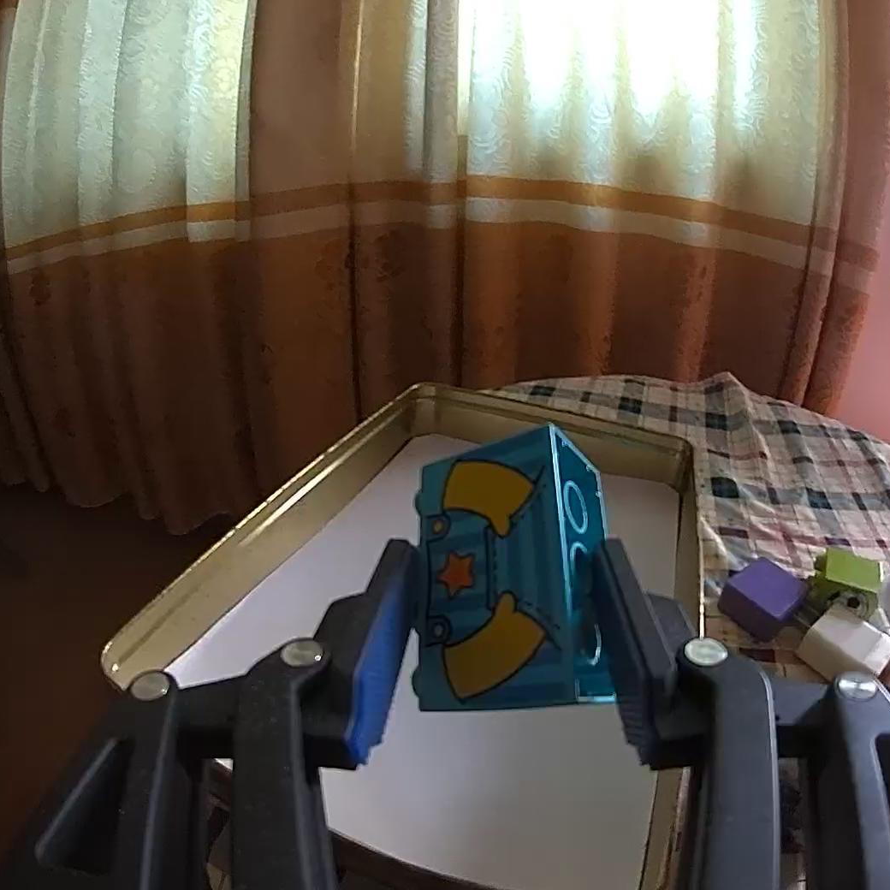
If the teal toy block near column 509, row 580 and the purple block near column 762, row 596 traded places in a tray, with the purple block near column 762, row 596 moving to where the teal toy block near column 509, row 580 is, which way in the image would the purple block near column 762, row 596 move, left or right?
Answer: left
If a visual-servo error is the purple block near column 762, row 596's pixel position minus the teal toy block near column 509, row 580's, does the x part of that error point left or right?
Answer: right
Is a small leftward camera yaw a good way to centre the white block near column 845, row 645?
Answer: no
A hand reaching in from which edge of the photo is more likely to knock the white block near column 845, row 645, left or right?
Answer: right
